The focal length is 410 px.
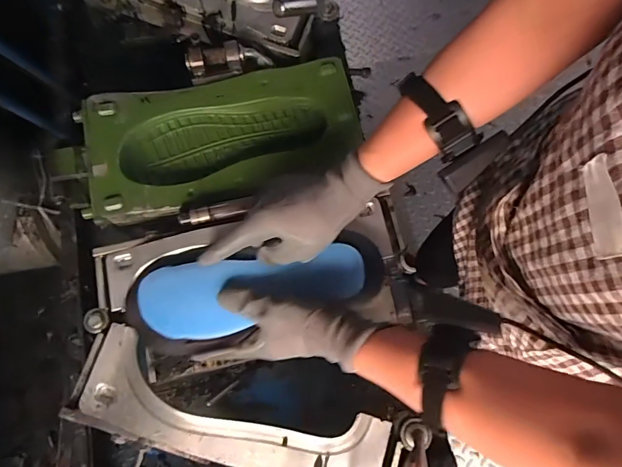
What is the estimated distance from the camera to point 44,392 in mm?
1238

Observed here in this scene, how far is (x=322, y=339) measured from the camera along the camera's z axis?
1.310 feet

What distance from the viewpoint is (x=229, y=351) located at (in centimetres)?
44.7

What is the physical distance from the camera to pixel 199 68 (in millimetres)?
561

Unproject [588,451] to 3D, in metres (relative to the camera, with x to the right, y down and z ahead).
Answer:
(0.173, 0.135, 0.248)

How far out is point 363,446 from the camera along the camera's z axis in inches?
17.81

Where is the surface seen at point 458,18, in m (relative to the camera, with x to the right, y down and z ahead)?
(0.599, -0.874, 1.639)

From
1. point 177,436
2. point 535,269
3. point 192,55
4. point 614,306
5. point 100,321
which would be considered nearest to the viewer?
point 614,306

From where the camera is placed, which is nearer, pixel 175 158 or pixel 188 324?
pixel 188 324

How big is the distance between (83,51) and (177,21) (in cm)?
29.5

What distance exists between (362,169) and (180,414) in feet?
1.071

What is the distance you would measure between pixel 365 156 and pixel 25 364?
1.268 m

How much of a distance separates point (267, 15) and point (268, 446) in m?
0.579

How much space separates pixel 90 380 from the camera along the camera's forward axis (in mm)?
472

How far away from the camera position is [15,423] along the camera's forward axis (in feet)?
3.886

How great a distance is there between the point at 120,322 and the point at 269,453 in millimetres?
227

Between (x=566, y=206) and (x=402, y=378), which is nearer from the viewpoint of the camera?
(x=566, y=206)

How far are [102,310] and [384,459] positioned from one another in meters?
0.372

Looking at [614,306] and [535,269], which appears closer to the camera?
[614,306]

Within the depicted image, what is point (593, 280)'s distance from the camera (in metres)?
0.257

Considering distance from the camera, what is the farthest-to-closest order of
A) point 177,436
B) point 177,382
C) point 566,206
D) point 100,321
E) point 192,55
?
point 177,382 > point 192,55 > point 100,321 > point 177,436 > point 566,206

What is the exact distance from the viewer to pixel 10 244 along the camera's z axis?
36.27 inches

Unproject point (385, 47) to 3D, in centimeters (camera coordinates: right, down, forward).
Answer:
(29.7, -73.3, 160.2)
